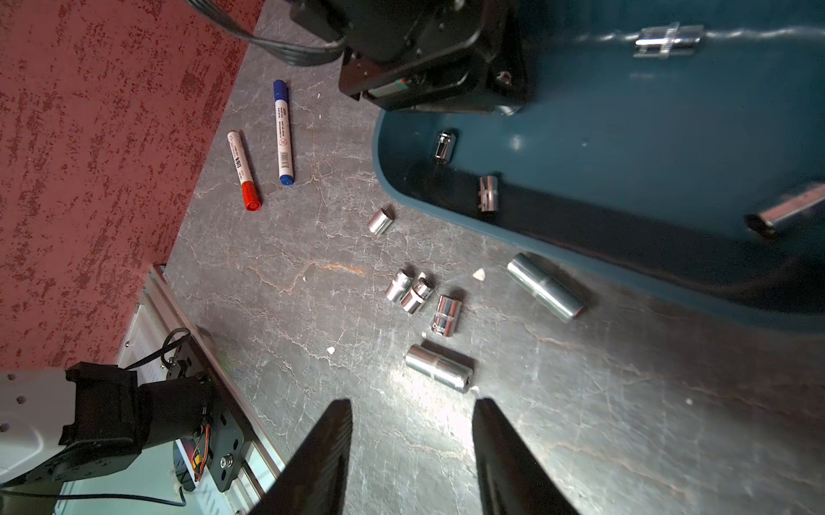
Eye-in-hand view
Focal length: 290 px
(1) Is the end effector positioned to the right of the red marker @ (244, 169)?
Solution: Yes.
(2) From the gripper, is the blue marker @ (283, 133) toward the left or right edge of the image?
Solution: Left.
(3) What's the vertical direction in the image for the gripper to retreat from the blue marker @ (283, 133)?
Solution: Down.
